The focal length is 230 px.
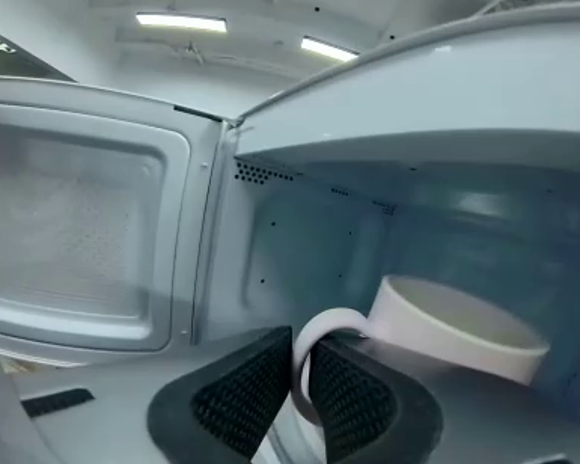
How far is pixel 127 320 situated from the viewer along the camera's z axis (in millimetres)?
180

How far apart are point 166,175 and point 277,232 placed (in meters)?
0.112

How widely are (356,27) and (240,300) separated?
362.3 centimetres

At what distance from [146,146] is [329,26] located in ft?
11.408

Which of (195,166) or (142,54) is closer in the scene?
(195,166)

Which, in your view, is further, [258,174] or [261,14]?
[261,14]

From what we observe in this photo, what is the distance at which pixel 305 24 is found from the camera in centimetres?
231.7

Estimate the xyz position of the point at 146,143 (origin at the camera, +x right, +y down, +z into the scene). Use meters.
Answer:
(-0.111, -0.066, 0.153)

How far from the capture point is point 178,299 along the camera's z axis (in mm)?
191

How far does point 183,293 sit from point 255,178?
0.395ft

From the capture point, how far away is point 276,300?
238 mm

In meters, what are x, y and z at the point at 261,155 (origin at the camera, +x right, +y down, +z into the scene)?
(-0.021, -0.053, 0.155)

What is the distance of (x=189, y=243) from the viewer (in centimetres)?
18.6

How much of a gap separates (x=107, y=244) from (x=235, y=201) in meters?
0.114

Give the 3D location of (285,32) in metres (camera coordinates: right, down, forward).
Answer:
(-0.108, -2.764, 2.530)

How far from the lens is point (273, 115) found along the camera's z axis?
13.1cm

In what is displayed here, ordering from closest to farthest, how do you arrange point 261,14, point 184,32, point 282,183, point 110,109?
point 110,109 < point 282,183 < point 261,14 < point 184,32

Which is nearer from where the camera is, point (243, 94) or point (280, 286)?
point (280, 286)

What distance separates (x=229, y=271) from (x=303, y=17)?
137.90 inches

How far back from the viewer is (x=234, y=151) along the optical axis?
0.179m

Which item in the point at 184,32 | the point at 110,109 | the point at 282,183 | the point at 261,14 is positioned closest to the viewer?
the point at 110,109

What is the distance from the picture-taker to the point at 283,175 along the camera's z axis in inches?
8.21

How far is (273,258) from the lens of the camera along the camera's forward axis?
0.741ft
